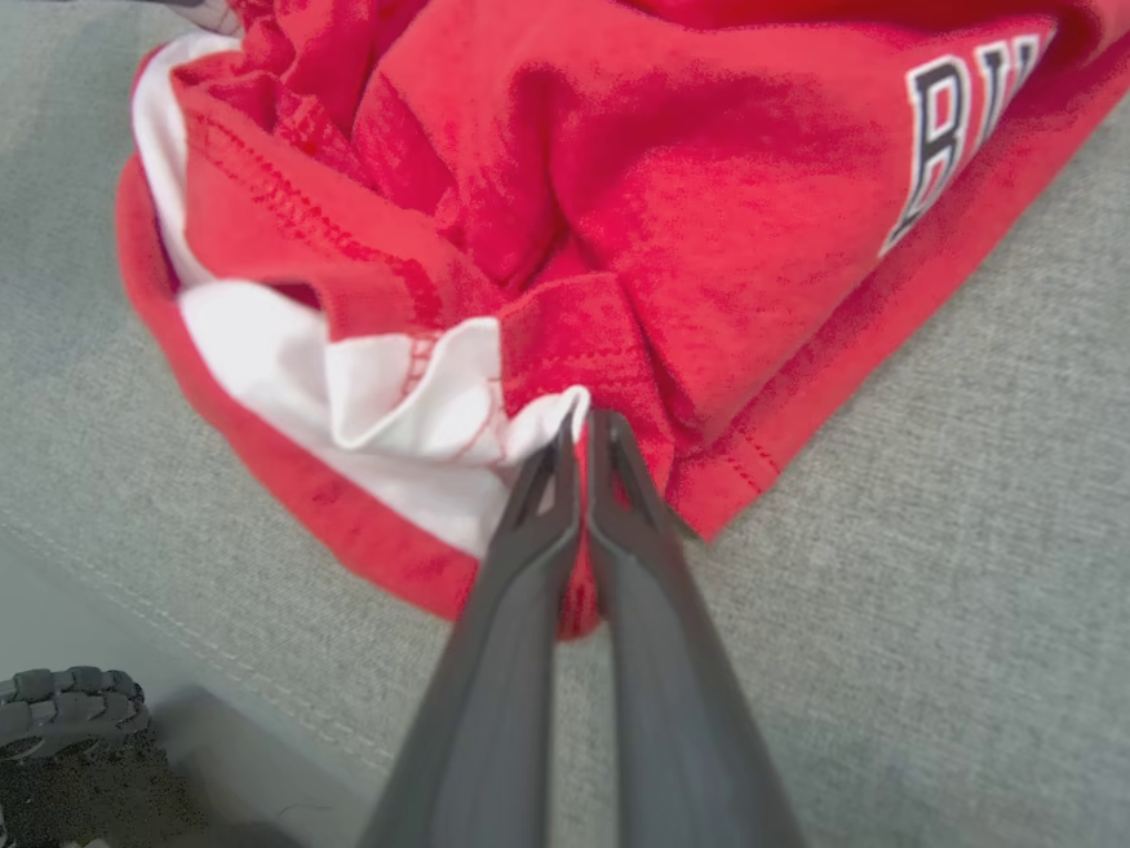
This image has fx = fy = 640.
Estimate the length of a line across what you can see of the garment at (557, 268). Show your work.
Actual size ≈ 16.3 cm
Endpoints: (122, 268), (974, 268)
Size in the image = 974 - 122 = 852 px
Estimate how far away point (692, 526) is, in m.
0.115
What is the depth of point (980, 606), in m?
0.102
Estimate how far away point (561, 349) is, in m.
0.101
